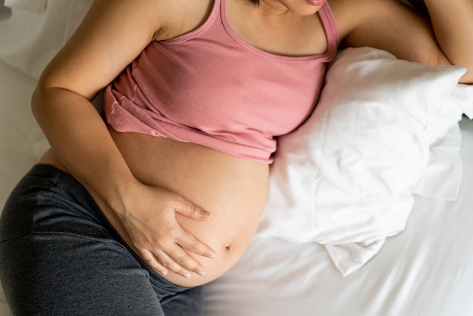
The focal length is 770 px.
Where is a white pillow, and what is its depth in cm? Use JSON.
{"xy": [357, 154], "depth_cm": 143.2}
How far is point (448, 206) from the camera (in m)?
1.476
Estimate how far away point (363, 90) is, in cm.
142.0
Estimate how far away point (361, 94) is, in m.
1.417
